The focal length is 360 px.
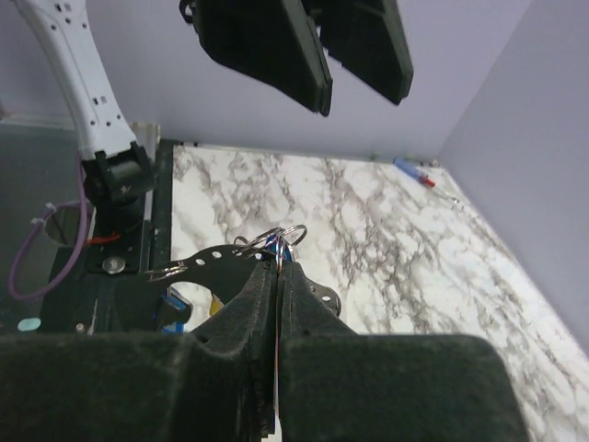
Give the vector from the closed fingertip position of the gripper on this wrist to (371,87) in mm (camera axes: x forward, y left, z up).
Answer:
(11, -39, 80)

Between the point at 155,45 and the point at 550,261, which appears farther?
the point at 550,261

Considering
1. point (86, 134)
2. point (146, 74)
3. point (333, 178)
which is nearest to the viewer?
point (86, 134)

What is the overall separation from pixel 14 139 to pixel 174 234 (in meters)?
0.362

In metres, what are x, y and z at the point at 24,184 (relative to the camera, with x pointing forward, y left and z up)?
(0.585, 0.448, 0.064)

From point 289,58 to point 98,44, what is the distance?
662 millimetres

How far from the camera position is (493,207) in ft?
2.775

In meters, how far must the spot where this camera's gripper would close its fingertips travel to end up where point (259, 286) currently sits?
0.039

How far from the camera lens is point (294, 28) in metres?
0.131

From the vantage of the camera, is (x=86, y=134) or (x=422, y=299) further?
(x=422, y=299)

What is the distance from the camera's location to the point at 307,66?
13.2 cm

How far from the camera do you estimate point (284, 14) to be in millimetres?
132

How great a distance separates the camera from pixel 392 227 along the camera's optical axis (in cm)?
74.9

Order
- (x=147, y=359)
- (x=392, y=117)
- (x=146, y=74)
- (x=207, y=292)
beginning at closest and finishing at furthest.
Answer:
(x=147, y=359), (x=207, y=292), (x=146, y=74), (x=392, y=117)

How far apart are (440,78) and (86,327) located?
0.861 metres

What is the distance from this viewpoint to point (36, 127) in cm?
68.8

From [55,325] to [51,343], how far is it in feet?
1.687

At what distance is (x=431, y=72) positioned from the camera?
2.710ft

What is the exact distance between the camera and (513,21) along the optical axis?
0.777m

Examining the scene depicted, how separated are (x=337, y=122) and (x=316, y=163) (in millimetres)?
121

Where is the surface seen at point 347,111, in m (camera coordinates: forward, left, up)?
(0.854, -0.119, 0.265)

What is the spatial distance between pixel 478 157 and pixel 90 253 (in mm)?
863

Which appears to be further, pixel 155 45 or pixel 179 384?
pixel 155 45

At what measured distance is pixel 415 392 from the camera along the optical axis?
0.097ft

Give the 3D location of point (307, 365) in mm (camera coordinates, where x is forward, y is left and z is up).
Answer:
(31, -1, -12)

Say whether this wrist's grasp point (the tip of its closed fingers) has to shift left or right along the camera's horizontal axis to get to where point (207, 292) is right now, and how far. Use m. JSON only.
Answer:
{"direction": "left", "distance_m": 0.128}

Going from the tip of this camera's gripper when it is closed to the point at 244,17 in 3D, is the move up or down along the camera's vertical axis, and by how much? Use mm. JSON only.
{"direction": "up", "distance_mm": 110}
